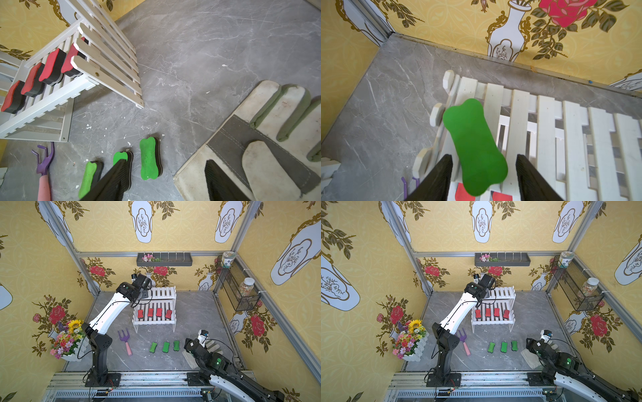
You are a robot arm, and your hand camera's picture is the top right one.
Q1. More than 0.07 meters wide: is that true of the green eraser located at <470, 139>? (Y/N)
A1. N

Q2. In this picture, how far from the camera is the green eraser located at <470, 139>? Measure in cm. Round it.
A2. 10 centimeters

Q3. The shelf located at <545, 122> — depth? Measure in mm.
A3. 128 millimeters

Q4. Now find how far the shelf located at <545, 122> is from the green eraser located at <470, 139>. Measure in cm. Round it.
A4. 9 centimeters

